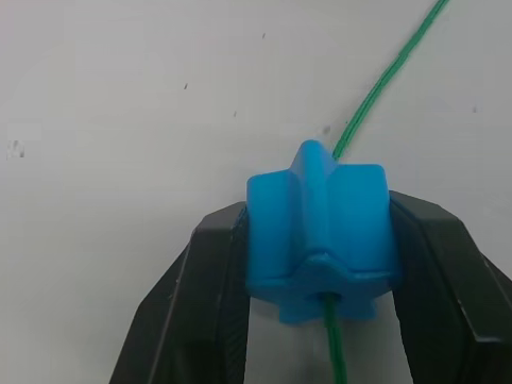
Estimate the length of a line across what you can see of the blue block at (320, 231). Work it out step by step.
Actual span ≈ 3.1 cm
Edge pixels: (315, 141), (324, 293)
Span in the image = √((324 - 315)² + (293 - 141)²) = 152 px
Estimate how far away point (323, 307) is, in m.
0.10
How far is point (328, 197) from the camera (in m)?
0.09
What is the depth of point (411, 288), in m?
0.08
